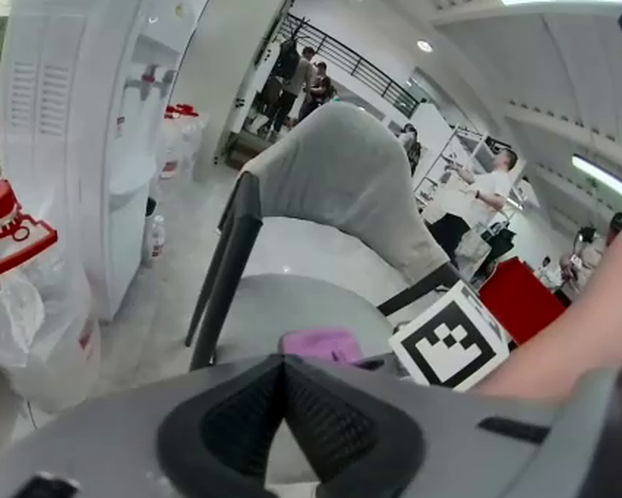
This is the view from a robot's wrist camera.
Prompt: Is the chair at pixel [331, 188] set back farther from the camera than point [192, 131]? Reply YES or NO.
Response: NO

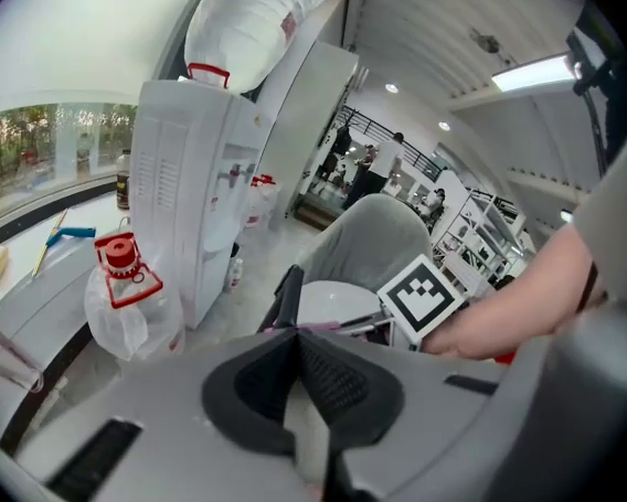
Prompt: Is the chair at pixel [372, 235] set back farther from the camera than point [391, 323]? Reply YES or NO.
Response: YES

